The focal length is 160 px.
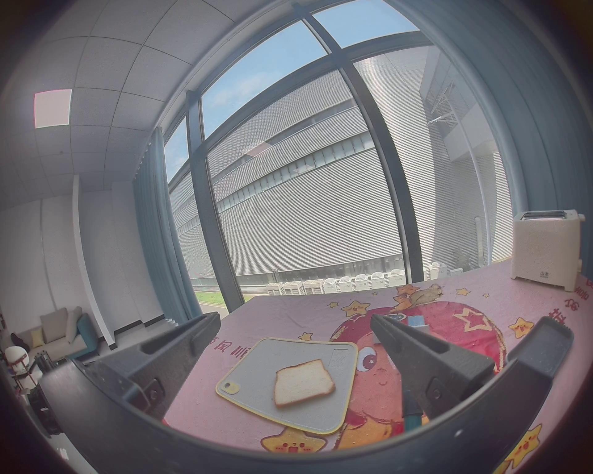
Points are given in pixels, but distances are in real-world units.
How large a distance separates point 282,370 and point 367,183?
861mm

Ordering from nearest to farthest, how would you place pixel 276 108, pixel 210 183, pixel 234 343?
pixel 234 343 → pixel 276 108 → pixel 210 183

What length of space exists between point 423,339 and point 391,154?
0.778 metres

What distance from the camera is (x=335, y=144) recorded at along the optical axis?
2.660 ft

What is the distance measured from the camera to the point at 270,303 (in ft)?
1.770

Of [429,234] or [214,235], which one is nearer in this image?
[429,234]

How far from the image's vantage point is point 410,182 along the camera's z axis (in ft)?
2.201

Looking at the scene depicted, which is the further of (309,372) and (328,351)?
(328,351)

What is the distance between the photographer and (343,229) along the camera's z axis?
2.917 ft

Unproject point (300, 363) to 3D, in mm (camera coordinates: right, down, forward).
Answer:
(9, 239, 257)

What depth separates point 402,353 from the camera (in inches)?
2.44

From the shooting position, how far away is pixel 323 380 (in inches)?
8.12

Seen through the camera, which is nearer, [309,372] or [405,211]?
[309,372]

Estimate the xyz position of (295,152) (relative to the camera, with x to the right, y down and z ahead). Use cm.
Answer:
(-0.4, -52.7, 93.1)

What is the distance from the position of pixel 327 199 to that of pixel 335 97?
616 mm

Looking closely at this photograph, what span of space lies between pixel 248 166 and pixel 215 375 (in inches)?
47.23

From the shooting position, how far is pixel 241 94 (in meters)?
0.966

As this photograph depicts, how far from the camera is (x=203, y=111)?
3.882 feet

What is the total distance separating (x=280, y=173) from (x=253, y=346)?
0.952 m

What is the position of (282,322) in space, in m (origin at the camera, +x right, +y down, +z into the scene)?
(-0.036, 0.236, 0.410)

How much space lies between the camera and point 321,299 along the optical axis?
481 millimetres

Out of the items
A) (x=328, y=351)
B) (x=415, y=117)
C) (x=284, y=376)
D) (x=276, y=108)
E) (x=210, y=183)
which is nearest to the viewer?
(x=284, y=376)

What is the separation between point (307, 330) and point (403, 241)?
684mm
